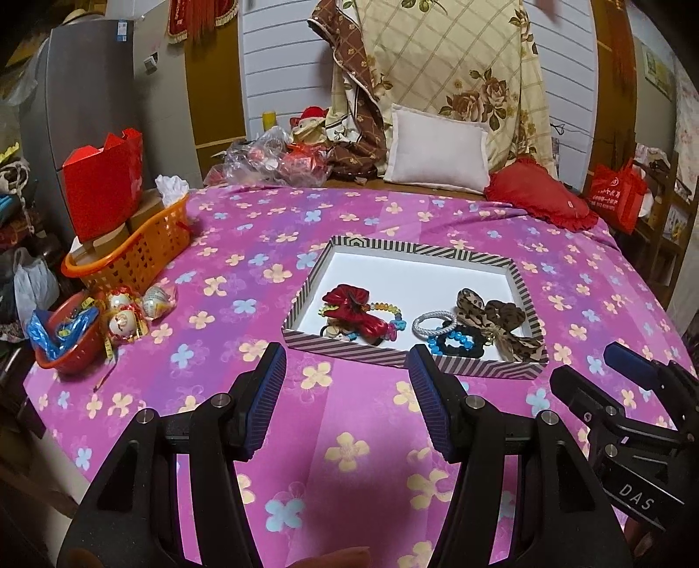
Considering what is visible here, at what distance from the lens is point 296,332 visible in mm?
303

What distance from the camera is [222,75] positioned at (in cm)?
91.5

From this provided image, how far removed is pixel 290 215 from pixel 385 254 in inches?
11.22

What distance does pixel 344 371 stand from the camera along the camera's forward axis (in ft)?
0.999

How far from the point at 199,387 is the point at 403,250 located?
0.380m

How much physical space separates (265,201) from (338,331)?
55.0 cm

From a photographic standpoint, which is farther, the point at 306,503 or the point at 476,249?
the point at 476,249

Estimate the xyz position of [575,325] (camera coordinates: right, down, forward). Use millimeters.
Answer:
(386, 67, 328)

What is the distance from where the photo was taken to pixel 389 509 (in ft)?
0.585

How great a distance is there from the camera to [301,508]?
18.1 centimetres

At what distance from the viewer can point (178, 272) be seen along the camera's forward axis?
0.469 m

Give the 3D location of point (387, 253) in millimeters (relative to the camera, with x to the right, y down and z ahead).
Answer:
(73, -58, 469)

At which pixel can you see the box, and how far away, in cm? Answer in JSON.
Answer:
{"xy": [517, 281], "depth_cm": 37.7}

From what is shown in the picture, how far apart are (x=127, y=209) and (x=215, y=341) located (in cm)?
33.1

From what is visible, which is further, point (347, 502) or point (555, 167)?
point (555, 167)

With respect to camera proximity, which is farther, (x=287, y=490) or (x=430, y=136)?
(x=430, y=136)

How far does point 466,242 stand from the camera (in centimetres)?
52.9

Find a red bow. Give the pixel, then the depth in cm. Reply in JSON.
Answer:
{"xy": [349, 301], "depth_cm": 34.3}

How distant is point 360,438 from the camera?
0.238m
